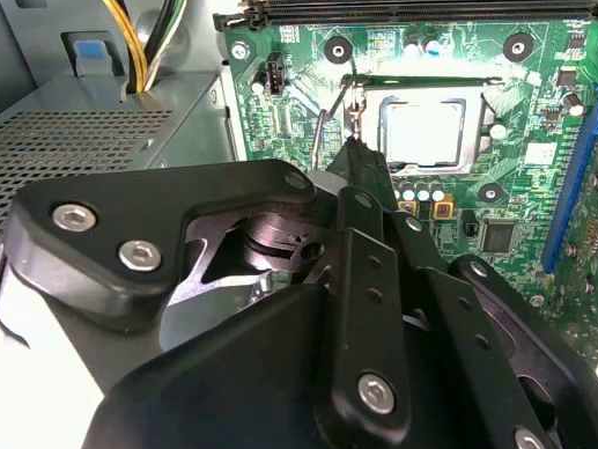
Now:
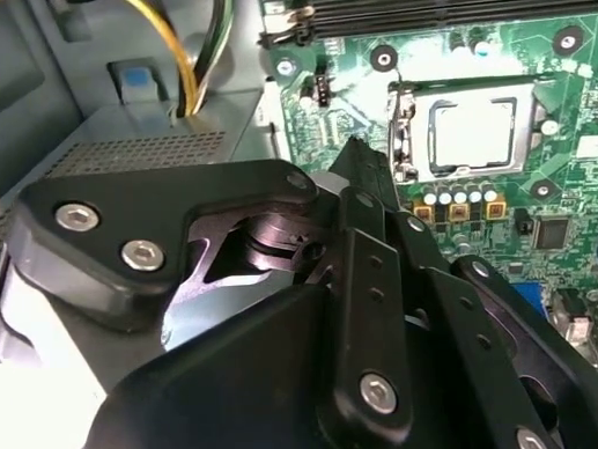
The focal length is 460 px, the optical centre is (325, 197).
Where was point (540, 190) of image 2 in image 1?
[488, 193]
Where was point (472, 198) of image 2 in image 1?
[420, 196]
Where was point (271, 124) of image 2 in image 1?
[226, 108]
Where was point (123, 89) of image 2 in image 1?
[77, 61]
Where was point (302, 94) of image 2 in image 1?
[255, 79]
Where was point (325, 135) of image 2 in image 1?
[278, 123]
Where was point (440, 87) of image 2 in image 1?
[392, 83]
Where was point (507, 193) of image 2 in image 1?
[455, 194]
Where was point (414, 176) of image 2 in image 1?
hidden
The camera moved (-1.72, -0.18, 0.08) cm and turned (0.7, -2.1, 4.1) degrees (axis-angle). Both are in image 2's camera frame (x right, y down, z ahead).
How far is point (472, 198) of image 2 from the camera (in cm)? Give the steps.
In image 1: (420, 196)
Lens distortion: small
Without the rotation = (420, 196) rotated by (-0.7, 2.1, -4.1) degrees = (438, 194)
Disparity in x = 438 - 472 = -34 px
Pixels from centre = 438 - 325 = 113 px
Depth = (focal length * move right - pixels from centre * move ahead) / disparity = (460 * (-1.72) - 113 * 0.08) / (-34) = (-791.2 - 9.04) / (-34) = -800.24 / (-34) = 23.5 cm
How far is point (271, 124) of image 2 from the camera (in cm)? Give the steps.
In image 1: (226, 108)
Lens distortion: small
Without the rotation = (226, 108) rotated by (-0.7, 2.1, -4.1) degrees = (238, 121)
Disparity in x = 238 - 271 = -33 px
Pixels from centre = 238 - 325 = -87 px
Depth = (focal length * move right - pixels from centre * move ahead) / disparity = (460 * (-1.72) - (-87) * 0.08) / (-33) = (-791.2 - (-6.96)) / (-33) = -784.24 / (-33) = 23.8 cm
